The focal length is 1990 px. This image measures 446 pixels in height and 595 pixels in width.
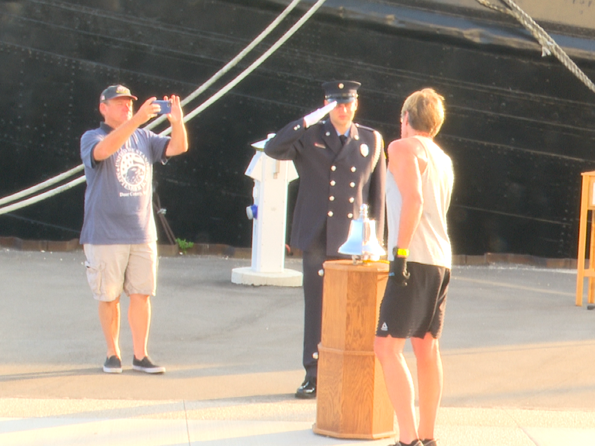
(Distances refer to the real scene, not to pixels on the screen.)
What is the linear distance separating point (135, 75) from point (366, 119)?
2.16 m

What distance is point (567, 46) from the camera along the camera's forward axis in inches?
689

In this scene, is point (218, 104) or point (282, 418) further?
point (218, 104)

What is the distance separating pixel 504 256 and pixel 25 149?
467 cm

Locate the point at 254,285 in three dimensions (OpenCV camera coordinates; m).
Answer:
(-0.34, 0.50, 16.01)

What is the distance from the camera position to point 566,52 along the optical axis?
57.1 feet

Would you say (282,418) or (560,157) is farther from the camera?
(560,157)

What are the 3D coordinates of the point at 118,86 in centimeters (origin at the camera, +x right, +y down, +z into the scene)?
(-92, -70, 1016)

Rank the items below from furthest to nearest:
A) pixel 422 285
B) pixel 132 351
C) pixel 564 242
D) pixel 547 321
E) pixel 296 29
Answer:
pixel 564 242 > pixel 296 29 > pixel 547 321 > pixel 132 351 > pixel 422 285

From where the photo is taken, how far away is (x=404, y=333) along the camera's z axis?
7444 mm

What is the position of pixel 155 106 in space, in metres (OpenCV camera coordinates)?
(-0.69, -0.56, 9.60)

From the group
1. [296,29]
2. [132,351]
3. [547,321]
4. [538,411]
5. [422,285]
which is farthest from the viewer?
[296,29]

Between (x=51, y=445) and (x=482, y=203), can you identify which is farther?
(x=482, y=203)

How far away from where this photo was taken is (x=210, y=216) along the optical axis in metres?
18.9

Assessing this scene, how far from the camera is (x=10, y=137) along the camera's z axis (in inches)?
726

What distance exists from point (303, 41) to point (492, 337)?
19.6 feet

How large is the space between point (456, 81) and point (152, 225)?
7.78 meters

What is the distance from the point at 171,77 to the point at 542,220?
3.79m

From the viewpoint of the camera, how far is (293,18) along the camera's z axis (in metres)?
17.7

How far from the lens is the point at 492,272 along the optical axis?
60.3ft

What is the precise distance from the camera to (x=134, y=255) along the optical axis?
10.3m

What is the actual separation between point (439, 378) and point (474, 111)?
1075 cm

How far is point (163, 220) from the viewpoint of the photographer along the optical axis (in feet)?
61.3
